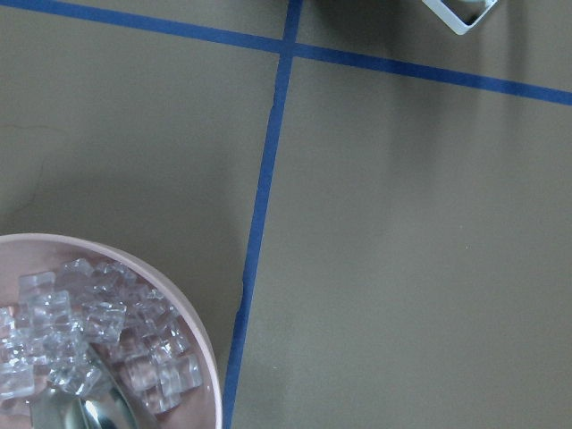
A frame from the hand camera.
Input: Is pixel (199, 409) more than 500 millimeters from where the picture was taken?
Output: No.
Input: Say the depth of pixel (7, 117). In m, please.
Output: Approx. 0.312 meters.
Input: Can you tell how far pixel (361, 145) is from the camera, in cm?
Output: Approx. 31.9 centimeters.
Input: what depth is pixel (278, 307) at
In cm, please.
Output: Approx. 32.3 centimeters.
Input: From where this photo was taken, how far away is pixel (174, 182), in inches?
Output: Approx. 12.5 inches.
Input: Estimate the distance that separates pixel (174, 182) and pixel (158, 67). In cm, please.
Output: Approx. 8.8 centimeters.
